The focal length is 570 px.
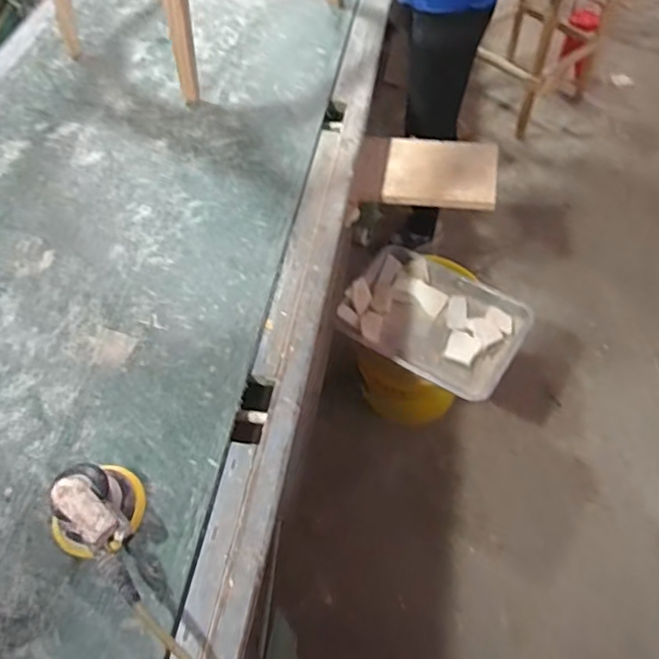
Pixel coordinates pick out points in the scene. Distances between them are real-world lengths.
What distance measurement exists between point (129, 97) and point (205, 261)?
0.578 meters

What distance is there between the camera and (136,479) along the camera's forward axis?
80.4 cm

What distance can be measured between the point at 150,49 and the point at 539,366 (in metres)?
1.430

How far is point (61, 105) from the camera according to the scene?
1.346m

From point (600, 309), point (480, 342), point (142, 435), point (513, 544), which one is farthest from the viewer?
point (600, 309)

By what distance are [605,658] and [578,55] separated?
7.005 ft

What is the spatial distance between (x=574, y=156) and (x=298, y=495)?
1.705 metres

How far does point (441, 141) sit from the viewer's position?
1.360 metres

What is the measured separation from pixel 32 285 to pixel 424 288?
2.808 ft

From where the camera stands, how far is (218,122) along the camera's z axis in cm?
127.4

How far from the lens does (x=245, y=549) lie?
75.5 cm

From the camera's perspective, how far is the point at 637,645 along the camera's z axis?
1.431 m

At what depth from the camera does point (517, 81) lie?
2633 millimetres

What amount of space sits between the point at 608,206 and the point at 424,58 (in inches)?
40.70

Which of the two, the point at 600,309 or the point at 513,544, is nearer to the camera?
the point at 513,544

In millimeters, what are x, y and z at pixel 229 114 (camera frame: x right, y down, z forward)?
(-226, -484, 1290)

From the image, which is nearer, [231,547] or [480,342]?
[231,547]

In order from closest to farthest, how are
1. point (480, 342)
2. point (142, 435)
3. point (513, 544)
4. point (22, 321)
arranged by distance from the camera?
1. point (142, 435)
2. point (22, 321)
3. point (480, 342)
4. point (513, 544)

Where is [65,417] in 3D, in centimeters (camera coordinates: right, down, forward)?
(-40.3, 13.4, 87.5)

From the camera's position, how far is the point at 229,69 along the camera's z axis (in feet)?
4.550

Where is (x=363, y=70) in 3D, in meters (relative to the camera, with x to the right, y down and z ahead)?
(0.081, -0.616, 1.364)

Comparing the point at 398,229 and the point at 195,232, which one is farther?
the point at 398,229

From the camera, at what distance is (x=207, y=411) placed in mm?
858
